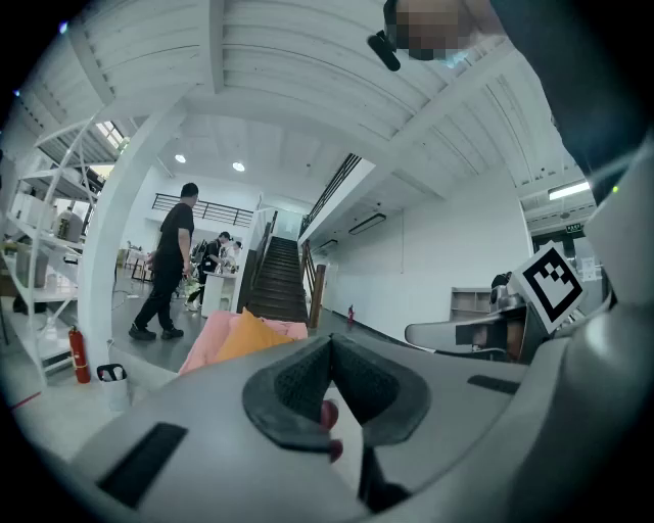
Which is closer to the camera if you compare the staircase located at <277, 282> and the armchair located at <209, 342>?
the armchair
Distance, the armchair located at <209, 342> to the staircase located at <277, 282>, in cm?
about 325.8 centimeters
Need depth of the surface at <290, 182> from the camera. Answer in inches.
about 254.0 inches
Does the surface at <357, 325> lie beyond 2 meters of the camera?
yes
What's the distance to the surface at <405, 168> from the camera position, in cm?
about 163.2 centimeters
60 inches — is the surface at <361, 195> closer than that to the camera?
no
